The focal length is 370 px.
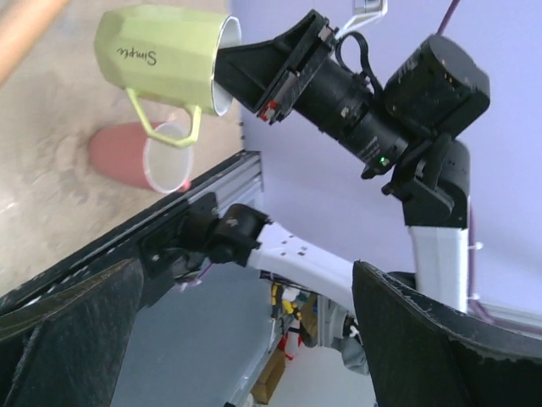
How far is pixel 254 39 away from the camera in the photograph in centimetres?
73.7

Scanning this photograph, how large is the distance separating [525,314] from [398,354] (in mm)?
784

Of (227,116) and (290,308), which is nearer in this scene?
(227,116)

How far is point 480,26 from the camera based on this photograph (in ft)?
1.889

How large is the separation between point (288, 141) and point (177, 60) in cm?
52.5

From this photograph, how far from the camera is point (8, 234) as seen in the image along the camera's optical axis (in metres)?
0.364

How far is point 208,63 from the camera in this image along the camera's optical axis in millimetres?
281

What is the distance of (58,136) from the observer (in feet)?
1.315

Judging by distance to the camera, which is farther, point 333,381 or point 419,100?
point 333,381

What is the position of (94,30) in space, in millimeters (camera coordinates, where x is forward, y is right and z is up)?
(425, -209, 204)

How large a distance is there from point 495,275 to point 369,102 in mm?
580

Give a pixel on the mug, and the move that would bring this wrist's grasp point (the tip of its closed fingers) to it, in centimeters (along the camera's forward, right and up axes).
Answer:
(158, 55), offset (14.0, -7.9, 14.3)

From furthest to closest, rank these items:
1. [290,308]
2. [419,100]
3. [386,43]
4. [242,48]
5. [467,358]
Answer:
[290,308] > [386,43] > [242,48] > [419,100] > [467,358]

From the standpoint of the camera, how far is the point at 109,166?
42.6 cm

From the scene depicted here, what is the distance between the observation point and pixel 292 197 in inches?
33.48

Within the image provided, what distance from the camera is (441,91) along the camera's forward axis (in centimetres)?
27.7

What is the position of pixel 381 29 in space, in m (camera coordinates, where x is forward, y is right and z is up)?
(0.635, 0.192, 0.302)

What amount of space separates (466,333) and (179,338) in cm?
63.4
